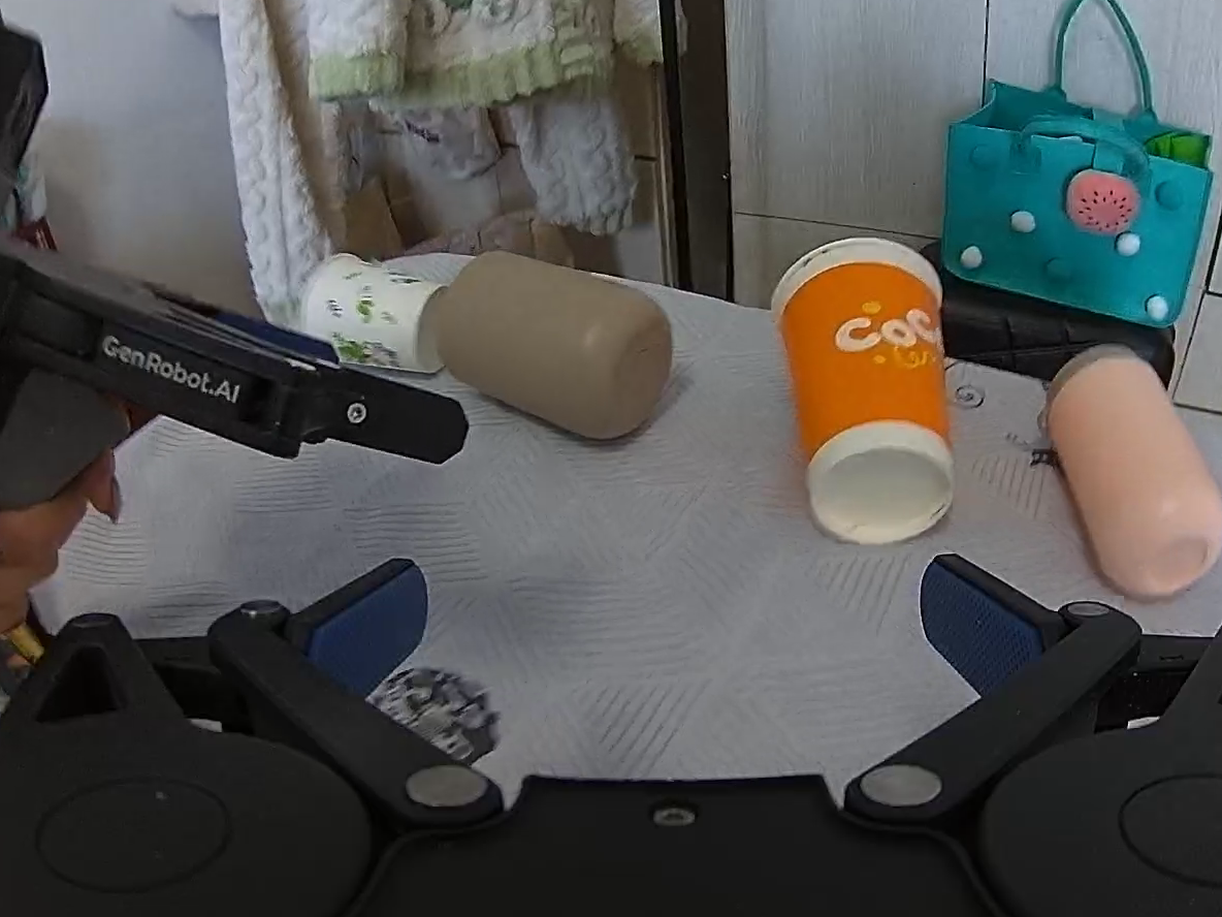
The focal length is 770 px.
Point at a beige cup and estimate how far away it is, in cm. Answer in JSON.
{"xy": [1152, 507], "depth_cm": 25.2}
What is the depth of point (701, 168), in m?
1.332
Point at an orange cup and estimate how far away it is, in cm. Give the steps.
Pixel: (859, 307)
Endpoints: (793, 396), (945, 385)
Size in pixels = √((945 − 793)² + (396 − 385)²) = 152 px
Real size ≈ 6.6 cm
Distance from the camera = focal length × real size ÷ size in pixels = 770 × 6.6 ÷ 152 = 33.4 cm
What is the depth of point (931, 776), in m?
0.057
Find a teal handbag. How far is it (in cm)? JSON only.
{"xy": [1071, 203], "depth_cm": 69.0}
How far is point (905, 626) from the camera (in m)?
0.275
